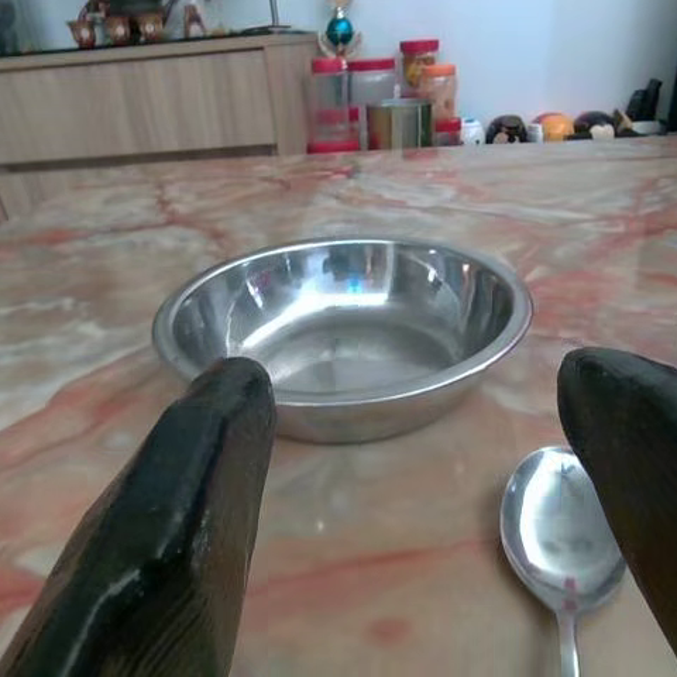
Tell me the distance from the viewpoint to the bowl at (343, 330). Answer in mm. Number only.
313
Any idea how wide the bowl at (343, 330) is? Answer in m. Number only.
0.156
